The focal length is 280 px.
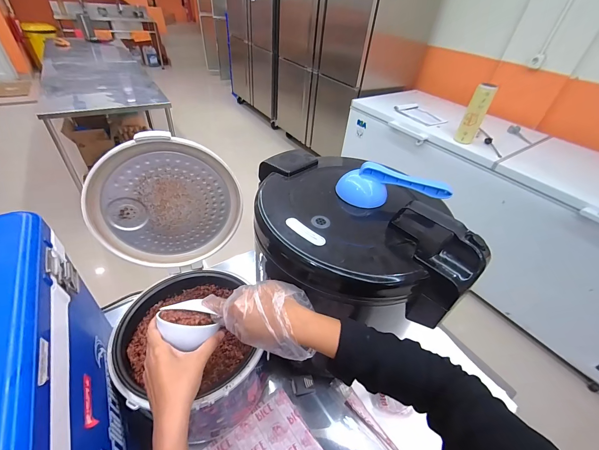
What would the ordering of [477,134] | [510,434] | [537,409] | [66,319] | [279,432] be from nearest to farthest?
[510,434]
[66,319]
[279,432]
[537,409]
[477,134]

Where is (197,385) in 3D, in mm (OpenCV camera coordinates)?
(-128, 200, 346)

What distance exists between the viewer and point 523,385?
1.503m

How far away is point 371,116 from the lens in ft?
6.748

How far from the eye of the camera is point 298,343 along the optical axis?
0.334 m

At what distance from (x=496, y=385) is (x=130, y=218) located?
830 mm

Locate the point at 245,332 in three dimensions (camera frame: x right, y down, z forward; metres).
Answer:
(-0.071, 0.142, 0.364)

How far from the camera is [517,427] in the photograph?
0.269 meters

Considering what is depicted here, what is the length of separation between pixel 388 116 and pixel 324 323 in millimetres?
1954

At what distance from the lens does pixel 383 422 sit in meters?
0.543

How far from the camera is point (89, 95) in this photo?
1.860 meters

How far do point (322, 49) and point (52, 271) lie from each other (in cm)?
267.2

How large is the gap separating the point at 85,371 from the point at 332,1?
2.738 meters

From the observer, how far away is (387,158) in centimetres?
214.2

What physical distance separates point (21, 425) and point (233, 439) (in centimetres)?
40.0

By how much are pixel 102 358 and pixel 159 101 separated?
1.900 metres

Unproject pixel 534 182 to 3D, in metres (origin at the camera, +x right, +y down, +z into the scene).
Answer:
(1.056, -0.192, 1.243)

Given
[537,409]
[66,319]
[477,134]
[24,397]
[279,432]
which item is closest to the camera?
[24,397]

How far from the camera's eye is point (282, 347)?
340 mm

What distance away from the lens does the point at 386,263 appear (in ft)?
1.316

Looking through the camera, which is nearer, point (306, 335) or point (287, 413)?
point (306, 335)

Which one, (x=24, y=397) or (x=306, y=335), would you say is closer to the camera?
(x=24, y=397)

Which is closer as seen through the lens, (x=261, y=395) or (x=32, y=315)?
(x=32, y=315)
